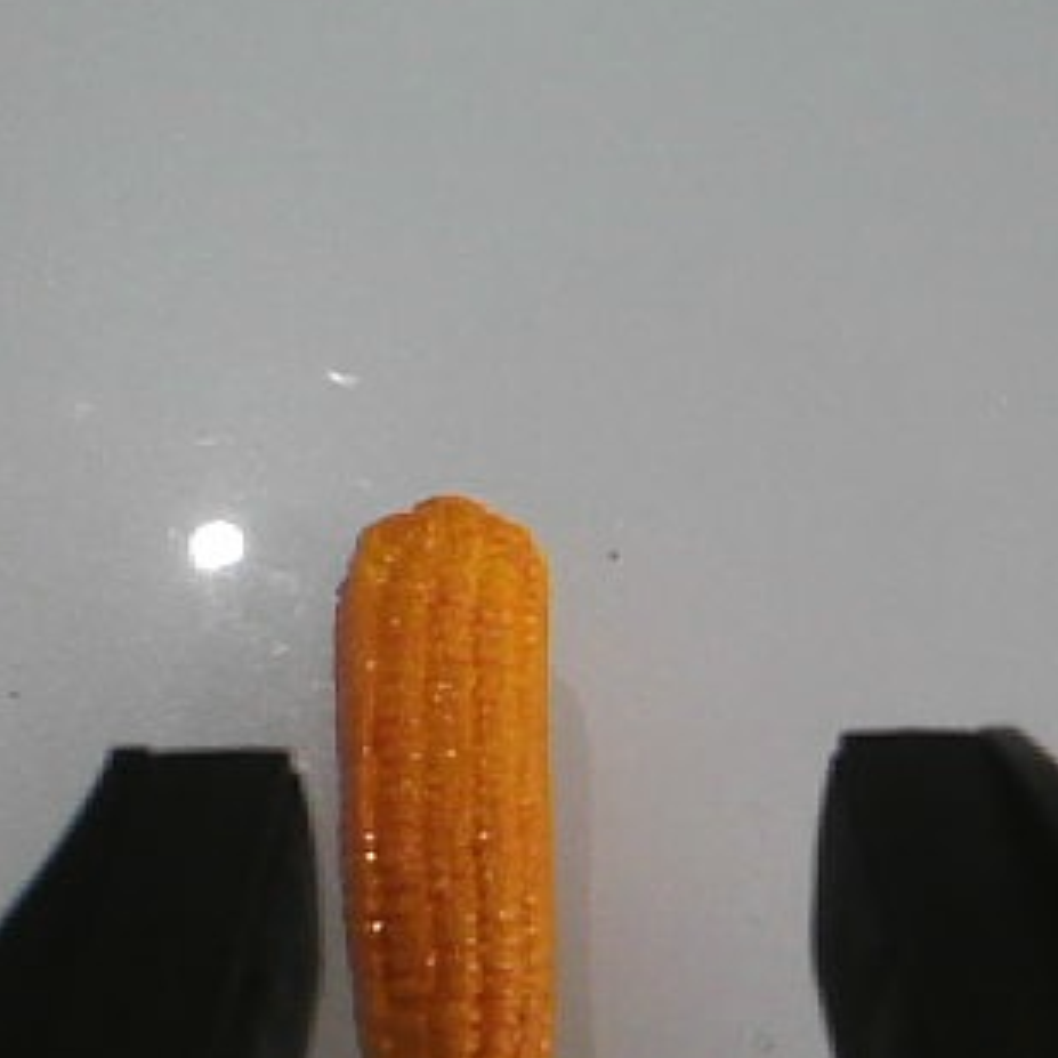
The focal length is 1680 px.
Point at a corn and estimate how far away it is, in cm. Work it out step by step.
Location: (446, 590)
Endpoints: (345, 849), (550, 845)
Size in the image = sqrt((550 - 345)**2 + (849 - 845)**2) = 205 px
Physical size ~ 3.9 cm
Depth = focal length * physical size / size in the image = 1680 * 3.9 / 205 = 32.0 cm
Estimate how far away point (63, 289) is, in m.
0.450
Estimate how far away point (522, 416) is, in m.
0.426
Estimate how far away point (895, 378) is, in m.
0.432
